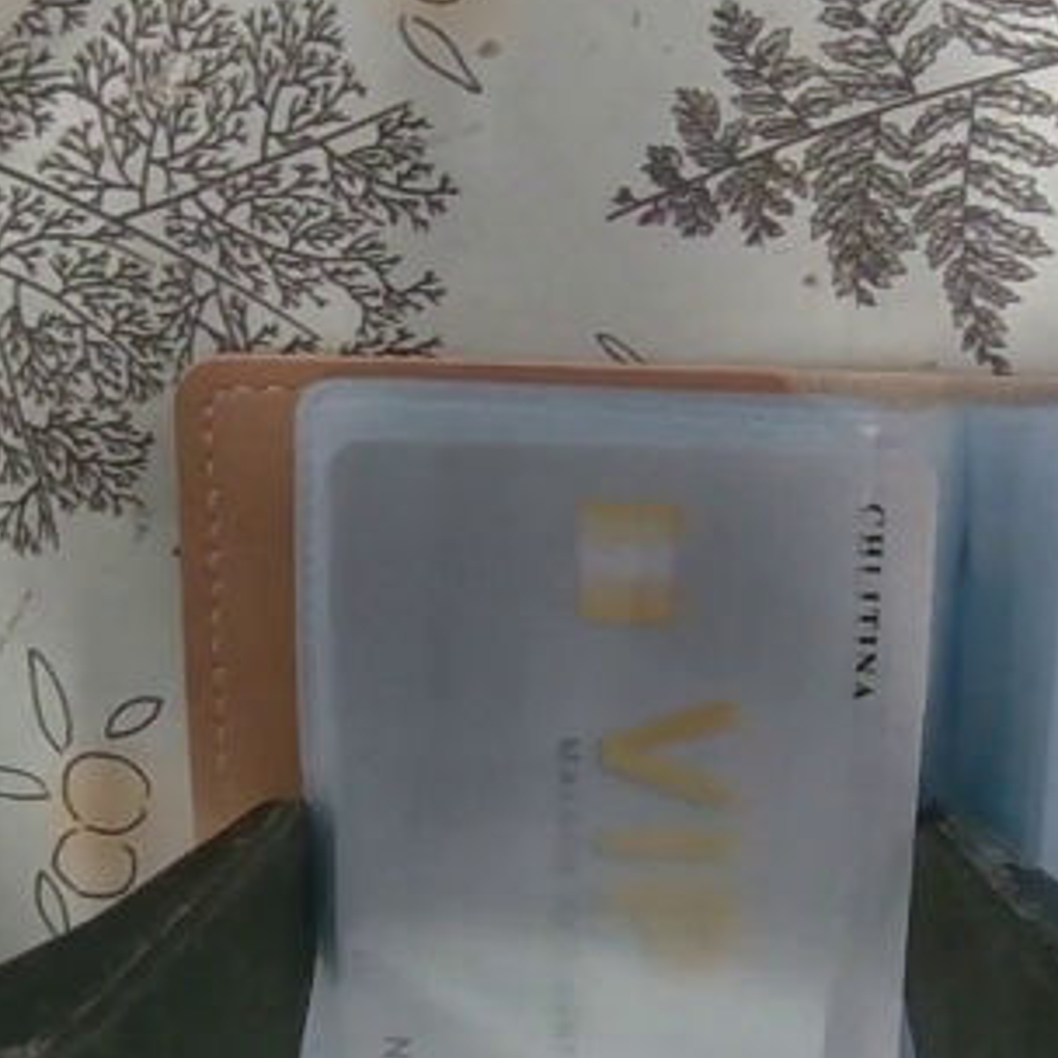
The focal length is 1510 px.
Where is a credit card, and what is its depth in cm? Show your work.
Pixel: (617, 572)
Edges: (328, 854), (906, 854)
Apparent size = 906 − 328 = 578 px
Real size ≈ 5.2 cm
Depth = focal length × real size ÷ apparent size = 1510 × 5.2 ÷ 578 = 13.6 cm
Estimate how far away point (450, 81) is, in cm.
14.2
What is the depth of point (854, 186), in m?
0.142
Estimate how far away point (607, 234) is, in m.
0.144
